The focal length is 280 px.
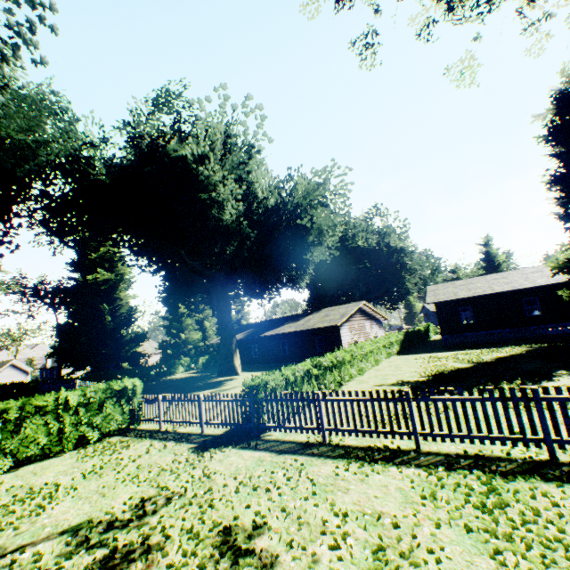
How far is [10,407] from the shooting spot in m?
9.42

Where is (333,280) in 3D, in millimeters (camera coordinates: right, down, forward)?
(7935, -801, 46594)

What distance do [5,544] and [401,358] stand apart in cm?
2417

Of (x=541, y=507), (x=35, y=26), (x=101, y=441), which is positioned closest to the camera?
(x=541, y=507)

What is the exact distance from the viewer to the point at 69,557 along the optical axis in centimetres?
468

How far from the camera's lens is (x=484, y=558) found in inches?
143

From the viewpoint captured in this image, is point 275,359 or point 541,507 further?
point 275,359

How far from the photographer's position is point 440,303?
29.1 m

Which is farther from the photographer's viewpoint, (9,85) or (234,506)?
(9,85)

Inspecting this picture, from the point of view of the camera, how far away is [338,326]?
91.9 feet

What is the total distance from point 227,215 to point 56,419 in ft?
50.3

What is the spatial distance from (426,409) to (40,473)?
11451 mm

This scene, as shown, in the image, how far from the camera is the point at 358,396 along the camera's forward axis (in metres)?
7.88

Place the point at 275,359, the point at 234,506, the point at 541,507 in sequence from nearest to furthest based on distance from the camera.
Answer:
the point at 541,507 < the point at 234,506 < the point at 275,359

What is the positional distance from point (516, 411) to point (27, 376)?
2922 inches

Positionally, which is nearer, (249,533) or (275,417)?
(249,533)

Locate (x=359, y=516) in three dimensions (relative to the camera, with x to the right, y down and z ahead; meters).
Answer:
(1.25, 3.88, 4.78)

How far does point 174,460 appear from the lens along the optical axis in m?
8.17

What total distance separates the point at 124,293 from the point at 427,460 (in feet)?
147

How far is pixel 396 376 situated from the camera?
1656 cm

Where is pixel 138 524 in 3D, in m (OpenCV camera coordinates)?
(-2.78, 4.54, 5.41)

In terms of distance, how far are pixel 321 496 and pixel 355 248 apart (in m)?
42.1

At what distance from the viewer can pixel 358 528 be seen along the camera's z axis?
14.7 feet
